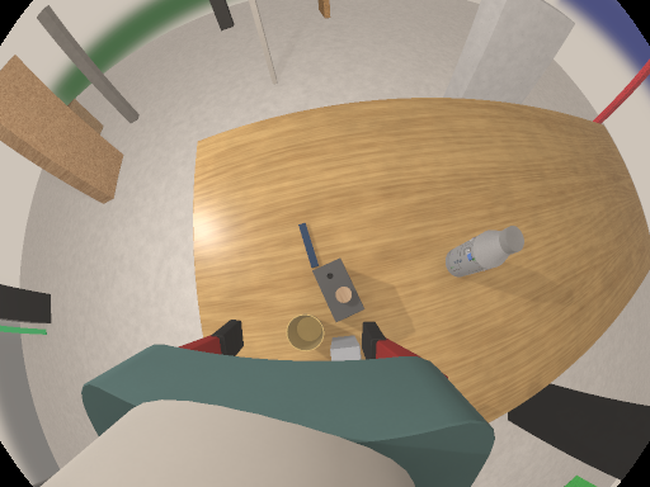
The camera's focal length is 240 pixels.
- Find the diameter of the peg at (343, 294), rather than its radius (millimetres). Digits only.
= 19
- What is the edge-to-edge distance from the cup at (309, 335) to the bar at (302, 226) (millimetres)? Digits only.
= 70
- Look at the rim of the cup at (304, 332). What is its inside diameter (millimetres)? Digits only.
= 46
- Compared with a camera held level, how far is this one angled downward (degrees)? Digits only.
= 75
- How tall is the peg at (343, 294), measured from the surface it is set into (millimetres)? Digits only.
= 8
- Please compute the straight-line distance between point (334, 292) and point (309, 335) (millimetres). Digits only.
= 94
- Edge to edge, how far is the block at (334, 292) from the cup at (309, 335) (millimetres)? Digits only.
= 18
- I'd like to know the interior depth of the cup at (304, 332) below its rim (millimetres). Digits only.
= 45
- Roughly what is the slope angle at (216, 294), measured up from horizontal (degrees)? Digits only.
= 0
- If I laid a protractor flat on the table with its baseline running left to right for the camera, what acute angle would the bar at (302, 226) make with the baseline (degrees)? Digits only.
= 72
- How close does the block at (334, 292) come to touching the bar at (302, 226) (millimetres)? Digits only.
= 13
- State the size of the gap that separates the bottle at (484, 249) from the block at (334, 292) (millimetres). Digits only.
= 153
